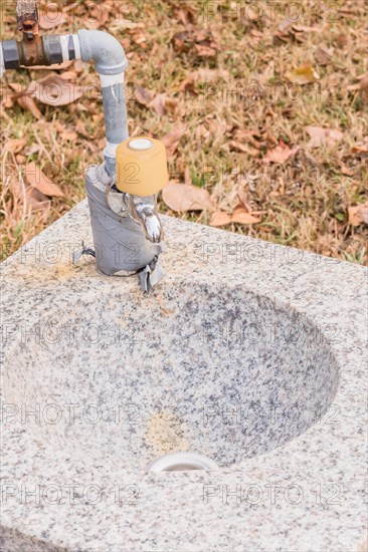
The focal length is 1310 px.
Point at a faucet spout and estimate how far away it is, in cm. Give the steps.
Position in the image: (146, 216)
Endpoints: (130, 194), (161, 241)
Size in pixels = sqrt((161 - 130)^2 + (241 - 194)^2) = 56 px
Real size ≈ 5.9 cm
Depth = focal length * real size / size in pixels = 1310 * 5.9 / 56 = 138.0 cm
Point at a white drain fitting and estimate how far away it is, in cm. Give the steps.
Position in the image: (182, 463)
Endpoints: (148, 465), (215, 463)
Size in pixels = sqrt((215 - 148)^2 + (465 - 463)^2) = 67 px
Real size ≈ 7.4 cm
Depth = focal length * real size / size in pixels = 1310 * 7.4 / 67 = 144.7 cm
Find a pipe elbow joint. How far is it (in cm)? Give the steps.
Position in the image: (103, 51)
Endpoints: (78, 31), (124, 70)
Size in pixels = sqrt((124 - 78)^2 + (70 - 31)^2) = 60 px
Real size ≈ 6.1 cm
Depth = focal length * real size / size in pixels = 1310 * 6.1 / 60 = 133.2 cm
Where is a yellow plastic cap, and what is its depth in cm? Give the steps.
Position in the image: (141, 166)
Endpoints: (141, 136), (142, 196)
Size in pixels = sqrt((142 - 141)^2 + (196 - 136)^2) = 60 px
Real size ≈ 6.0 cm
Depth = focal length * real size / size in pixels = 1310 * 6.0 / 60 = 131.0 cm
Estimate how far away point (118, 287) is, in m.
1.476
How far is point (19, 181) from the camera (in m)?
2.146
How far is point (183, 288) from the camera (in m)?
1.486
